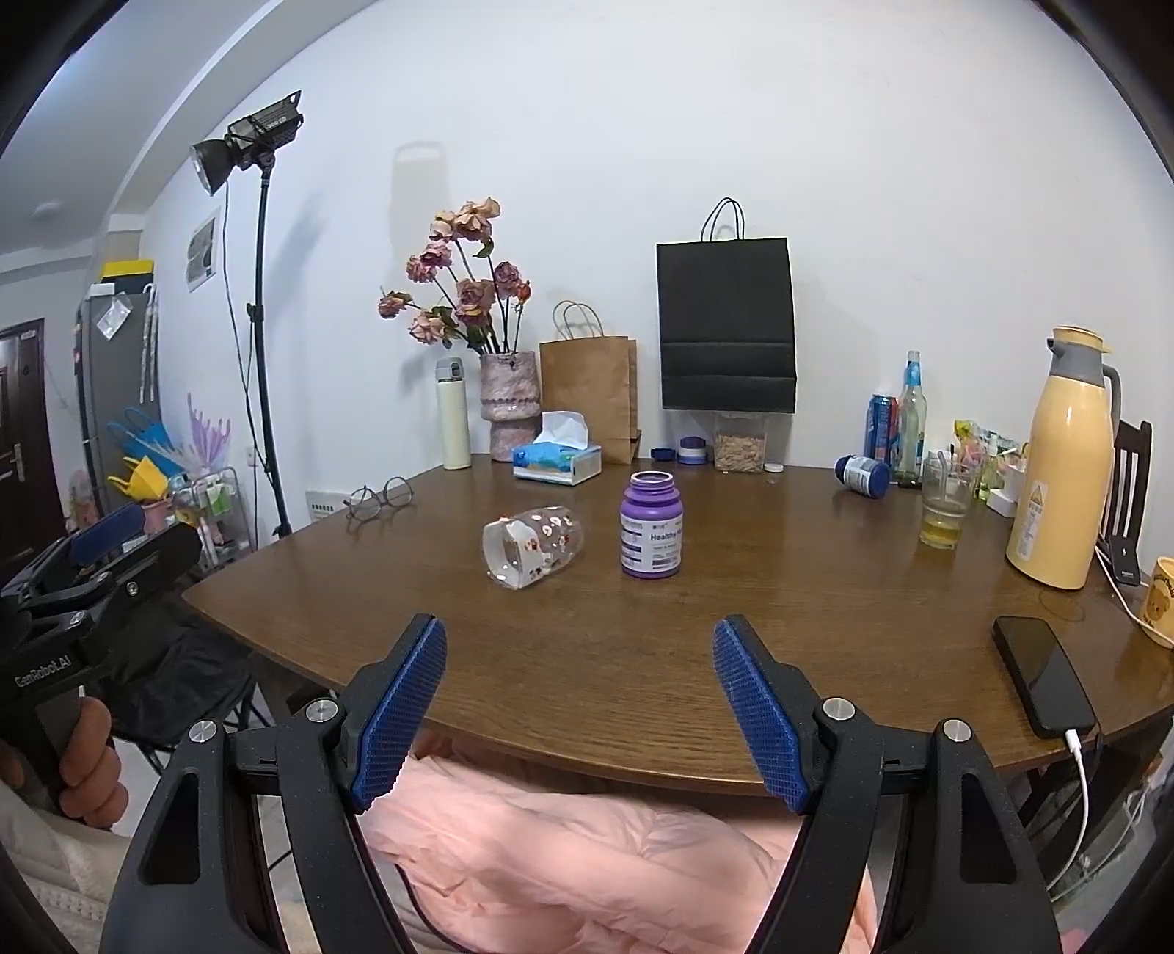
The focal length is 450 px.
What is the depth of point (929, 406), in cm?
73.2
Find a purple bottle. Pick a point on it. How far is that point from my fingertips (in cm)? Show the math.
Where the fingertips would meet: at (583, 623), depth ≈ 12.9 cm
Purple bottle: at (651, 536), depth ≈ 43.2 cm
Ahead = object depth - fingertip depth = 43.2 - 12.9 = 30.3 cm
Right of the fingertips ≈ 6.8 cm
Down from the fingertips ≈ 0.0 cm
Straight-line distance = √(ahead² + right² + down²) = √(30.3² + 6.8² + 0.0²) = 31.1 cm
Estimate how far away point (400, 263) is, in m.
1.036
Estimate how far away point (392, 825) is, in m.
0.234
